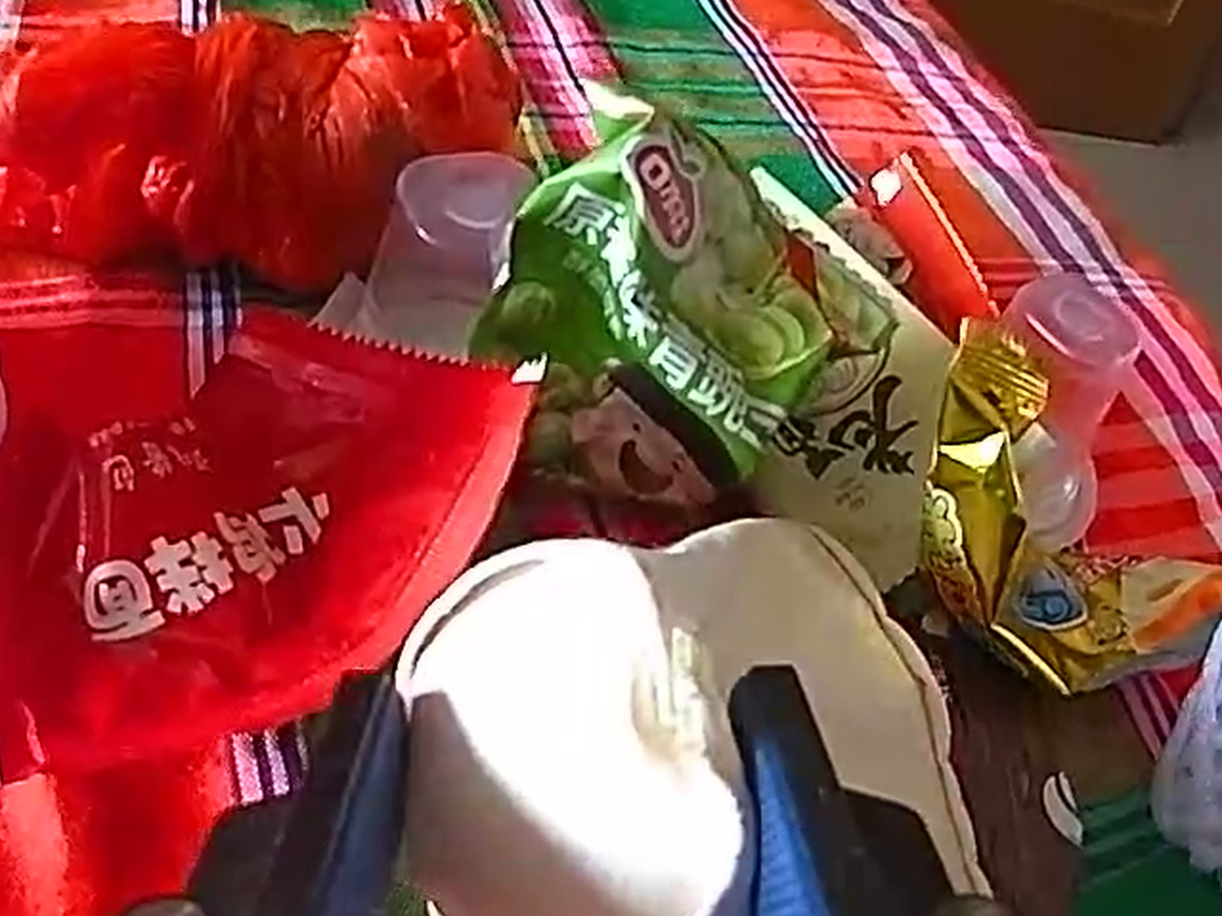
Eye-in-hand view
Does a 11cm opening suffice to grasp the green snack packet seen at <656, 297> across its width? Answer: Yes.
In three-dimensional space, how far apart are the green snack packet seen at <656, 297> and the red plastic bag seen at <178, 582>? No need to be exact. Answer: ~8cm.
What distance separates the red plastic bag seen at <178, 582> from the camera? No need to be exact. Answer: ~15cm.
